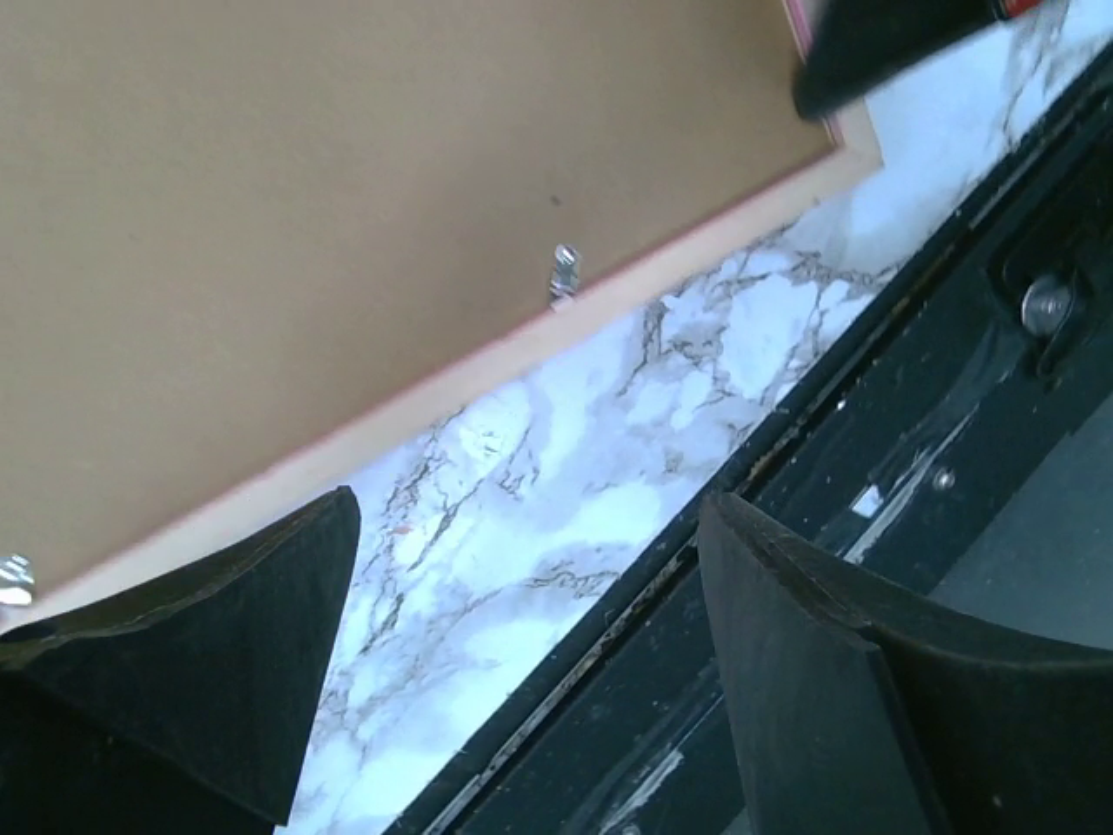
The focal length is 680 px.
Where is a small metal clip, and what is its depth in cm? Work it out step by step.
Pixel: (566, 270)
Edge pixels: (562, 305), (566, 246)
Apparent size = sqrt((566 - 562)^2 + (305 - 246)^2) = 59 px
Actual size ≈ 2.2 cm
Distance = focal length * actual size / apparent size = 680 * 2.2 / 59 = 25.4 cm
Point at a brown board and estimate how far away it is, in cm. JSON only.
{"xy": [287, 213], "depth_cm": 23.6}
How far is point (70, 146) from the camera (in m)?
0.214
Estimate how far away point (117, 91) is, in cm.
21.4
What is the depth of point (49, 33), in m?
0.206
